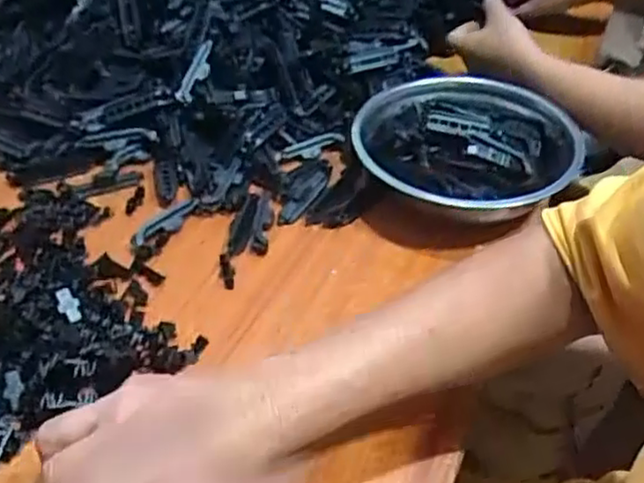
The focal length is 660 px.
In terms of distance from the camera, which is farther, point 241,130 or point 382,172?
point 241,130

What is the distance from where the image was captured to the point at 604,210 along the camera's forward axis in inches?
14.24

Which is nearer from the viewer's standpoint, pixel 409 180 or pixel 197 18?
pixel 409 180

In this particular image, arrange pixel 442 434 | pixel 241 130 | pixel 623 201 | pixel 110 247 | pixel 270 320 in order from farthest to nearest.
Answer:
pixel 241 130, pixel 110 247, pixel 270 320, pixel 442 434, pixel 623 201

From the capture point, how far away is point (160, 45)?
0.67 meters

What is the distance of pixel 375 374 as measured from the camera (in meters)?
0.38

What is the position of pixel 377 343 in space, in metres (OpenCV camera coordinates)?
(0.032, 0.059, 0.382)

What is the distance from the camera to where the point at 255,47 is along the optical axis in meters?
0.69

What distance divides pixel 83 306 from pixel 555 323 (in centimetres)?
33.7

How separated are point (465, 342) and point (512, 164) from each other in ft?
0.82

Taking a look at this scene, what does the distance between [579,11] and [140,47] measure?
1.998 feet

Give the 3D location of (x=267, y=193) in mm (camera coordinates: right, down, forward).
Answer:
(-50, -44, 614)

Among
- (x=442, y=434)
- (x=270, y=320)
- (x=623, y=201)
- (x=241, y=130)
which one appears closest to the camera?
(x=623, y=201)

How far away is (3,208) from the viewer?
61.3 cm

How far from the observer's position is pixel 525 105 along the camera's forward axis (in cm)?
63.8

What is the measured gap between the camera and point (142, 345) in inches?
19.15

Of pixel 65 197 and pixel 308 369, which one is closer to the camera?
pixel 308 369

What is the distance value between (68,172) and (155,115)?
0.10 metres

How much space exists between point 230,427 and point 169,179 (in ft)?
1.06

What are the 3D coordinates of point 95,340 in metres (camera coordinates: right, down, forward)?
(-0.162, 0.071, 0.484)

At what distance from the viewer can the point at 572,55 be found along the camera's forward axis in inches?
34.35

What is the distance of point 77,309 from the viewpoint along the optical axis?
49.9 cm

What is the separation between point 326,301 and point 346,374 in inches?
6.16
